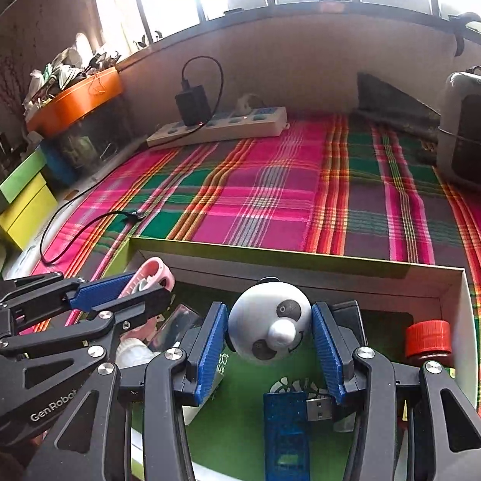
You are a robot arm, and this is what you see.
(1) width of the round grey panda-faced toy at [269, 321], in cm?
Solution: 3.7 centimeters
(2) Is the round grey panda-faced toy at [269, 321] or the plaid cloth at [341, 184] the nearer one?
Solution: the round grey panda-faced toy
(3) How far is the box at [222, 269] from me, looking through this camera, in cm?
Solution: 15.9 centimeters
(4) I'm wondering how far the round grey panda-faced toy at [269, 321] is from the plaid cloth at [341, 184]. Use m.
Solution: 0.167 meters
